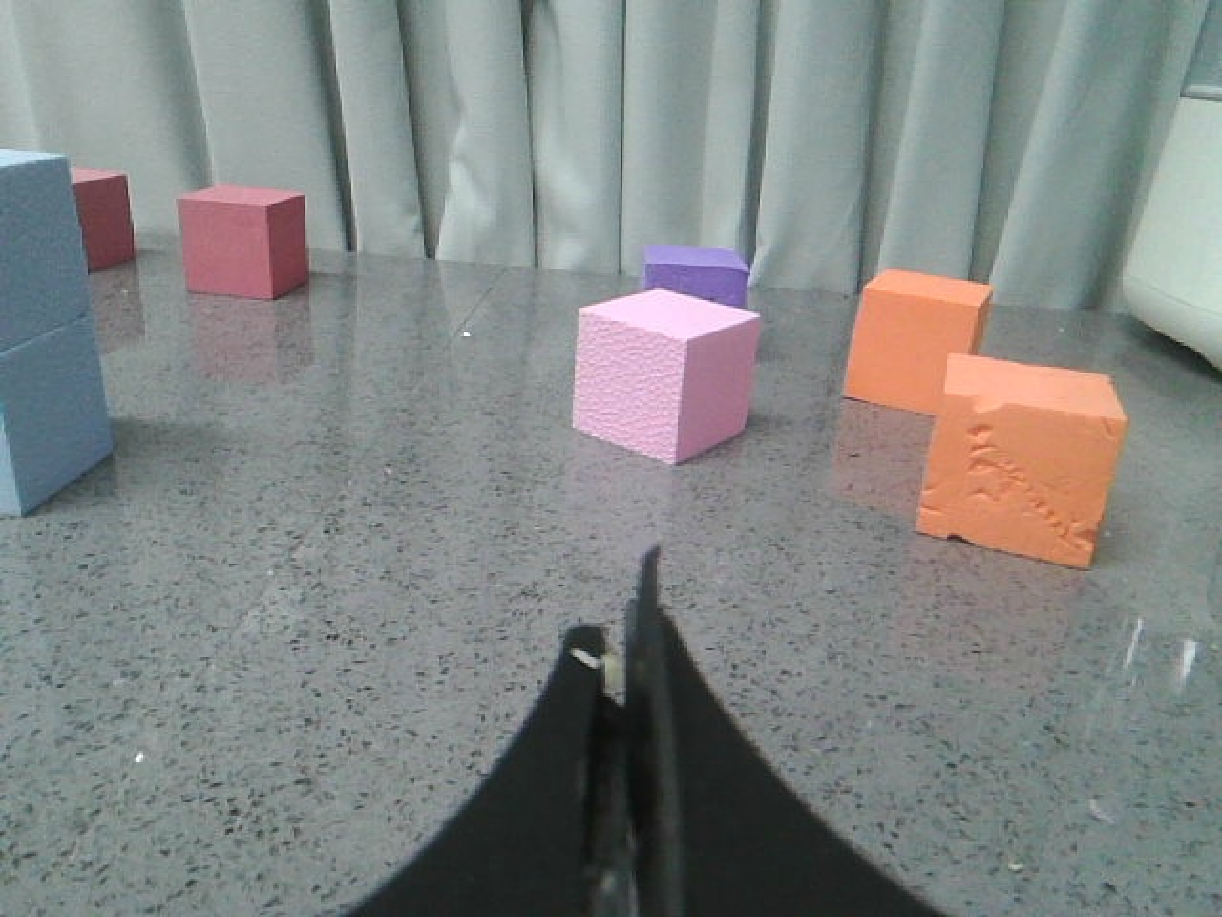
(1) Planning a pinch grasp on the pink cube at pixel column 667, row 375: how wide is it?
Solution: 8.6 cm
(2) Which is closer to where the photo was taken from, the curtain at pixel column 573, row 115 or the pink cube at pixel column 667, row 375?
Solution: the pink cube
(3) How far is it from the pink cube at pixel column 667, row 375 over to the purple cube at pixel column 695, row 276?
Solution: 14.8 cm
